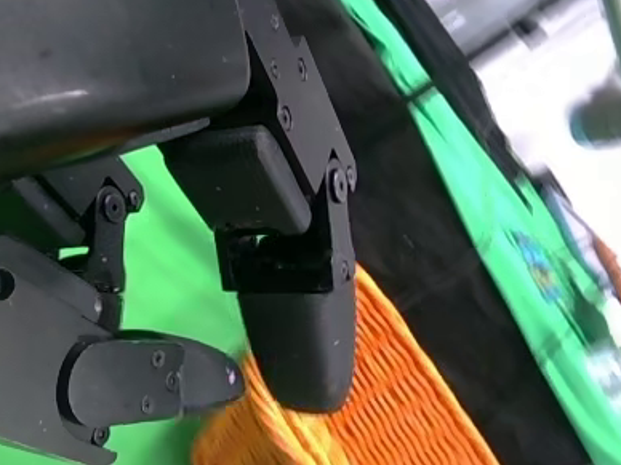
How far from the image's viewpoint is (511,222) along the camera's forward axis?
3.359 feet

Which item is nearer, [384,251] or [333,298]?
[333,298]

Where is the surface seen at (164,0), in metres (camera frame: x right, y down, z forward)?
(-0.018, -0.028, 0.077)

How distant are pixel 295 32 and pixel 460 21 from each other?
0.672 meters

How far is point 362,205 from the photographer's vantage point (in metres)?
0.925

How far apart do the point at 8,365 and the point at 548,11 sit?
1535 mm

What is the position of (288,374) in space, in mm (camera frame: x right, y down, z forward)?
(-5, 32, 141)

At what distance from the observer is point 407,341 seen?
446mm

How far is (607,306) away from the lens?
1109 mm

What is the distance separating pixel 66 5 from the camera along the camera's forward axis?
0.211ft

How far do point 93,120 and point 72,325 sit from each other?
4.4cm

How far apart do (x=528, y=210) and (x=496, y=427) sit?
45.7cm

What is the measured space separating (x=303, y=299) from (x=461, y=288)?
32.01 inches

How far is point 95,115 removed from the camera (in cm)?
6.7

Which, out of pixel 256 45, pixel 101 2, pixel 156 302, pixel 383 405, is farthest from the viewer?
pixel 383 405

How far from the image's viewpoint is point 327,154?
0.433ft

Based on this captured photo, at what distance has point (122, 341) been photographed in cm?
10.8

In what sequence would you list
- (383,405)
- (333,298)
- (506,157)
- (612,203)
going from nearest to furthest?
(333,298), (383,405), (506,157), (612,203)

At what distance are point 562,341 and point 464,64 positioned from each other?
2.091 feet

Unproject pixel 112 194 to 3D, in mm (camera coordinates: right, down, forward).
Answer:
(-41, -8, 129)

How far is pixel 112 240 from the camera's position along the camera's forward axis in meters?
0.127

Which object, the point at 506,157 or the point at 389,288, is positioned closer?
the point at 389,288

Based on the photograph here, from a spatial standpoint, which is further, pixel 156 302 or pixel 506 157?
pixel 506 157
